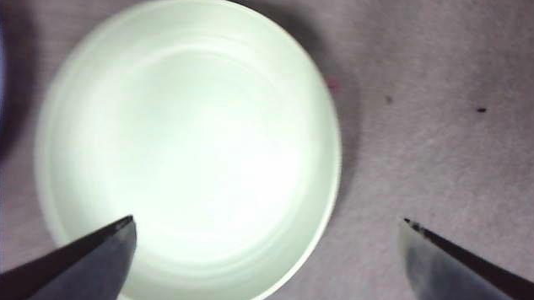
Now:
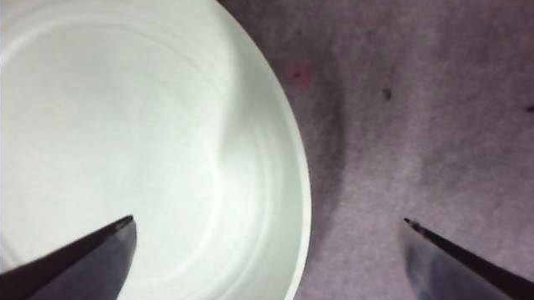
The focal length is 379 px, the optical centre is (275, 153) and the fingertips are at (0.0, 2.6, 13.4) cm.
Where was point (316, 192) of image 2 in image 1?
[342, 166]
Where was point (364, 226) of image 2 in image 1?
[371, 190]
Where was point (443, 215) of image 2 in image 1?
[425, 181]
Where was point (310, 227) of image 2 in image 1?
[336, 191]
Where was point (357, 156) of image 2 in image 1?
[368, 140]
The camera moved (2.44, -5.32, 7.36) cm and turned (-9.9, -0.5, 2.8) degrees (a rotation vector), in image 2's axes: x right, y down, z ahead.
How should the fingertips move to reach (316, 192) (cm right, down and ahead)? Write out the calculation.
Match in image 1: (342, 166)
Lens distortion: small
Without the rotation = (342, 166) rotated by (9.9, 0.5, -2.8) degrees = (345, 97)
Disparity in y = 97 - 192 = -95 px
Pixels from centre = 97 - 153 = -56 px
Depth = (focal length * move down - pixels from centre * move ahead) / disparity = (379 * (-5.32) - (-56) * 7.36) / (-95) = (-2016.28 - (-412.16)) / (-95) = -1604.12 / (-95) = 16.9 cm
Right of the camera = (x - centre x) * depth / focal length = (316 - 275) * 16.9 / 379 = 1.8 cm
Down from the camera = (y - centre y) * depth / focal length = (192 - 153) * 16.9 / 379 = 1.7 cm
Offset = (right, down, depth) - fingertips = (1.8, 1.7, 16.9) - (0.0, 2.6, 13.4) = (1.8, -0.9, 3.5) cm
Between the fingers? no
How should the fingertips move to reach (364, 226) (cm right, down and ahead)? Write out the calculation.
Match in image 1: (371, 190)
Lens distortion: small
Without the rotation = (371, 190) rotated by (9.9, 0.5, -2.8) degrees = (375, 120)
Disparity in y = 120 - 226 = -106 px
Pixels from centre = 120 - 153 = -33 px
Depth = (focal length * move down - pixels from centre * move ahead) / disparity = (379 * (-5.32) - (-33) * 7.36) / (-106) = (-2016.28 - (-242.88)) / (-106) = -1773.4 / (-106) = 16.7 cm
Right of the camera = (x - centre x) * depth / focal length = (364 - 275) * 16.7 / 379 = 3.9 cm
Down from the camera = (y - centre y) * depth / focal length = (226 - 153) * 16.7 / 379 = 3.2 cm
Offset = (right, down, depth) - fingertips = (3.9, 3.2, 16.7) - (0.0, 2.6, 13.4) = (3.9, 0.6, 3.3) cm
Between the fingers? no
